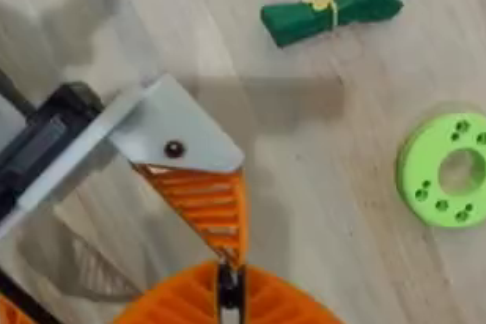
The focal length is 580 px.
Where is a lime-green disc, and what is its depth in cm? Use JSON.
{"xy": [460, 131], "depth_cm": 43.0}
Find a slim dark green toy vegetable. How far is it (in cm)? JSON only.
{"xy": [368, 3], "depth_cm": 39.7}
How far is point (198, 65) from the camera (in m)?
0.42
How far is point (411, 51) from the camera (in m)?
0.43
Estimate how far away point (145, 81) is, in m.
0.42
